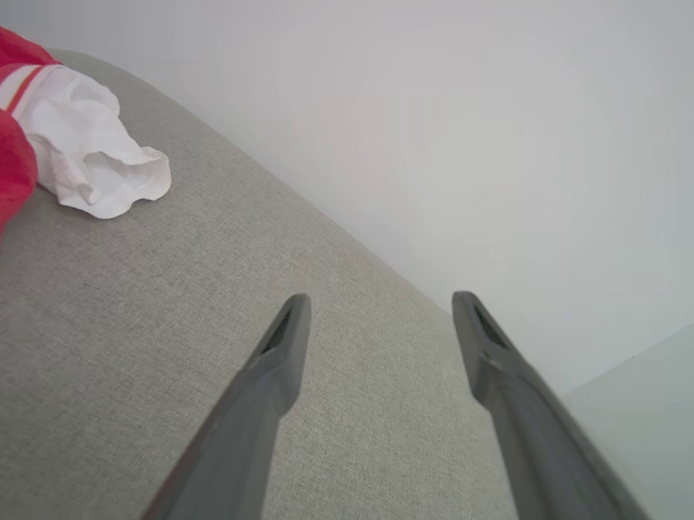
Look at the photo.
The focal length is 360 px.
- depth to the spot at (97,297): 0.21 m
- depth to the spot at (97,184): 0.24 m
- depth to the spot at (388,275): 0.39 m
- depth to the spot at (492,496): 0.26 m
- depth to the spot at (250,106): 0.51 m
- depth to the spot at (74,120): 0.24 m
